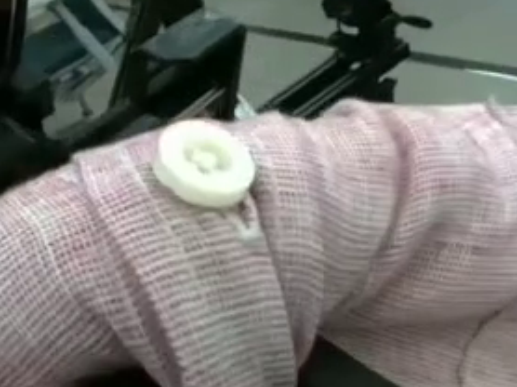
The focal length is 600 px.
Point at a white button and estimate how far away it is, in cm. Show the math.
Pixel: (205, 170)
Edge pixels: (159, 141), (251, 187)
Span in the image = √((251 - 159)² + (187 - 141)²) = 103 px
Actual span ≈ 1.2 cm
Depth = focal length · actual span / span in the image = 600 · 1.2 / 103 = 7.0 cm
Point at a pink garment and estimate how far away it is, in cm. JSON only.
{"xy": [486, 246], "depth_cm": 9.3}
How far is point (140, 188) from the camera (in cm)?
7.3
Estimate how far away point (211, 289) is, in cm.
7.1
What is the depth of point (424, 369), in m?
0.10
